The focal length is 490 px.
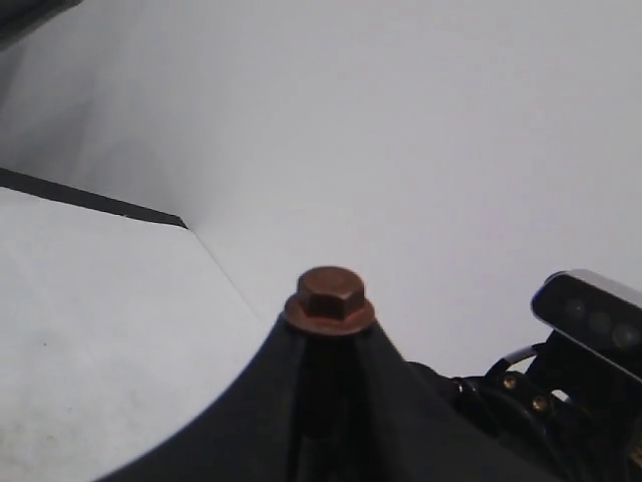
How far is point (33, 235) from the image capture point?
525mm

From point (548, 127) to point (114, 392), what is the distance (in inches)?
22.50

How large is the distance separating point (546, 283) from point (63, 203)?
591mm

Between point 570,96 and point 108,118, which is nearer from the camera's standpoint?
point 570,96

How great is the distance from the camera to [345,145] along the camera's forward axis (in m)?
0.749

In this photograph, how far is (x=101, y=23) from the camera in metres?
0.955

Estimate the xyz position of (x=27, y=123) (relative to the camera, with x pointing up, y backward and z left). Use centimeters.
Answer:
(20.0, -103.4, 60.8)

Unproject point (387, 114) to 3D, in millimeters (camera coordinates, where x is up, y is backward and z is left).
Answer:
(152, -720, -96)

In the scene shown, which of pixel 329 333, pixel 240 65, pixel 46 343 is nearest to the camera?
pixel 329 333

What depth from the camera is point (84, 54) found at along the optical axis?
975 millimetres

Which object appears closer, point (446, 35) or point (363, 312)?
point (363, 312)

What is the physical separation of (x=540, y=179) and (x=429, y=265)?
0.180m

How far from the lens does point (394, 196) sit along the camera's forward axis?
2.337ft

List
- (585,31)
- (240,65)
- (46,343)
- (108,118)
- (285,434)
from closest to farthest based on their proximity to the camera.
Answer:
(285,434) → (46,343) → (585,31) → (240,65) → (108,118)

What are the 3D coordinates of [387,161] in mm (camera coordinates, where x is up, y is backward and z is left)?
(85, -718, -96)

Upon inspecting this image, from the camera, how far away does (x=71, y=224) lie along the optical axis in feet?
1.956

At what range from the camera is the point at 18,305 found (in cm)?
43.2

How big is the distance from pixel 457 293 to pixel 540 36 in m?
0.348

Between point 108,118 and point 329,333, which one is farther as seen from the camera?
point 108,118

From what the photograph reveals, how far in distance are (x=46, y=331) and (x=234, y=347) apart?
0.272m

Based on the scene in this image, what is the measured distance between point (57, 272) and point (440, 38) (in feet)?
1.831

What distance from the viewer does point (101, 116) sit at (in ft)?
3.155

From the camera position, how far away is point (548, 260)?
62.5 centimetres
